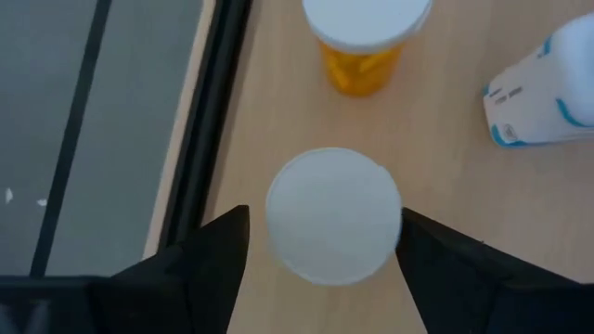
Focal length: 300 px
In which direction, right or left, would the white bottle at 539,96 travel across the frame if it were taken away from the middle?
Right

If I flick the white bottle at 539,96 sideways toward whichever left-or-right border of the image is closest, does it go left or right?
Right

